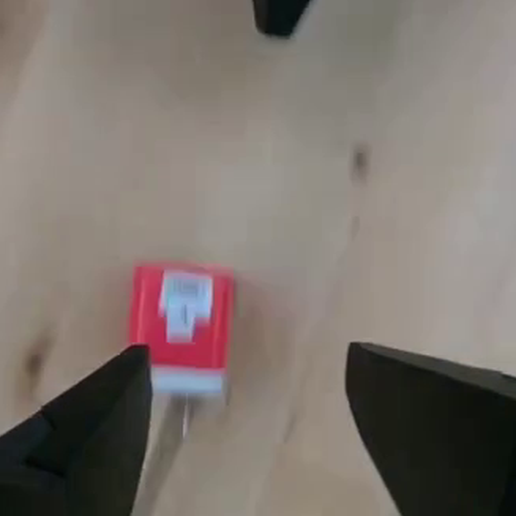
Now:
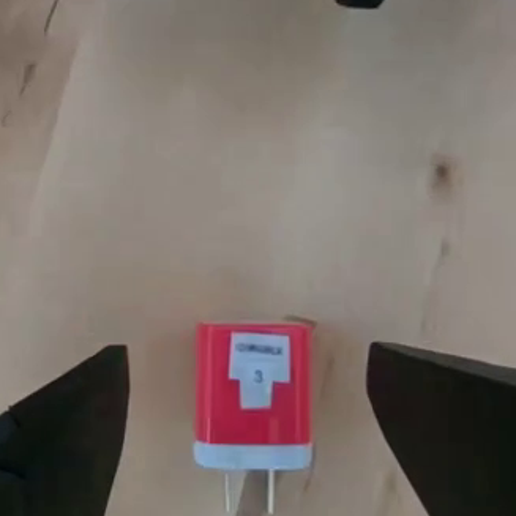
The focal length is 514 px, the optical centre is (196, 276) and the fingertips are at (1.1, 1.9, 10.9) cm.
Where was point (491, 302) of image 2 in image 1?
[388, 270]
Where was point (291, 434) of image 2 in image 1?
[208, 362]
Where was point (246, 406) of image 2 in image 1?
[172, 336]
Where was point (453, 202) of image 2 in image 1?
[366, 184]
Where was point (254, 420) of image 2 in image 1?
[178, 350]
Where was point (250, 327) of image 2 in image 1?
[179, 269]
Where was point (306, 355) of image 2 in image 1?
[226, 298]
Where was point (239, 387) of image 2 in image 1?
[166, 319]
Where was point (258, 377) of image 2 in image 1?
[183, 312]
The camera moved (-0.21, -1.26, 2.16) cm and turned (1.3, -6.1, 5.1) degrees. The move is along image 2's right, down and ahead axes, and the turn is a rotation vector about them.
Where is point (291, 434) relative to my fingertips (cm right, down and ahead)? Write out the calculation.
Match in image 1: (208, 362)
Lens distortion: small
With the camera's turn undone = (208, 362) rotated by (-1.3, 6.1, -5.1) degrees = (271, 371)
Disparity in y = 371 − 434 = -63 px
Pixels from centre = 371 − 276 = 95 px
Depth = (focal length × move down − pixels from centre × move ahead) / disparity = (514 × (-1.26) − 95 × 2.16) / (-63) = (-647.64 − 205.2) / (-63) = -852.84 / (-63) = 13.5 cm
Right of the camera = (x − centre x) × depth / focal length = (291 − 196) × 13.5 / 514 = 2.5 cm
Down from the camera = (y − centre y) × depth / focal length = (434 − 276) × 13.5 / 514 = 4.1 cm
Offset = (right, down, depth) − fingertips = (2.5, 4.1, 13.5) − (1.1, 1.9, 10.9) = (1.4, 2.2, 2.6) cm
Between the fingers? no
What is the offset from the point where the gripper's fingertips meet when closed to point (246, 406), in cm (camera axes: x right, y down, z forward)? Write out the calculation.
Match in image 1: (172, 336)
Lens distortion: small
With the camera's turn undone = (172, 336) rotated by (-1.3, 6.1, -5.1) degrees = (233, 347)
Disparity in y = 347 − 406 = -59 px
Pixels from centre = 347 − 276 = 71 px
Depth = (focal length × move down − pixels from centre × move ahead) / disparity = (514 × (-1.26) − 71 × 2.16) / (-59) = (-647.64 − 153.36) / (-59) = -801 / (-59) = 13.6 cm
Right of the camera = (x − centre x) × depth / focal length = (246 − 196) × 13.6 / 514 = 1.3 cm
Down from the camera = (y − centre y) × depth / focal length = (406 − 276) × 13.6 / 514 = 3.4 cm
Offset = (right, down, depth) − fingertips = (1.3, 3.4, 13.6) − (1.1, 1.9, 10.9) = (0.2, 1.5, 2.7) cm
Between the fingers? no
